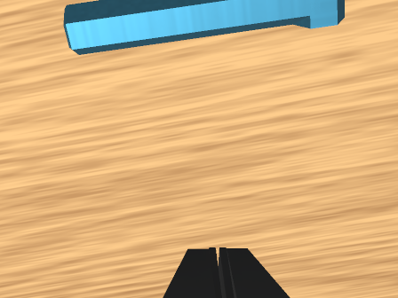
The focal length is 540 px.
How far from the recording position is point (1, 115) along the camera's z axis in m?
0.10

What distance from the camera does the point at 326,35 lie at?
9.8cm

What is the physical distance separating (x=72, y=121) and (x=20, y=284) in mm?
44

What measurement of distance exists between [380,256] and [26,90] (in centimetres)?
8.4

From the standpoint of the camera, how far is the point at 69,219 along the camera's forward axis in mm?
115

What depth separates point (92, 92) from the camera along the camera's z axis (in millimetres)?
101

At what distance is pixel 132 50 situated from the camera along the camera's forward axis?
98mm

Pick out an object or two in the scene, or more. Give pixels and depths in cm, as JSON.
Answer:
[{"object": "hex key", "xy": [220, 3], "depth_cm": 8.7}]

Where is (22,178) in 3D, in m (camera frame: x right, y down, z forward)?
(-0.036, 0.006, 0.110)

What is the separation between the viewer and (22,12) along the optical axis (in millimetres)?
94

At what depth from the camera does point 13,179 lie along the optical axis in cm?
11.0

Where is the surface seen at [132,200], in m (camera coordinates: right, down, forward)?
(-0.014, 0.011, 0.113)

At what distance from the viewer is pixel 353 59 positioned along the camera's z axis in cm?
10.0
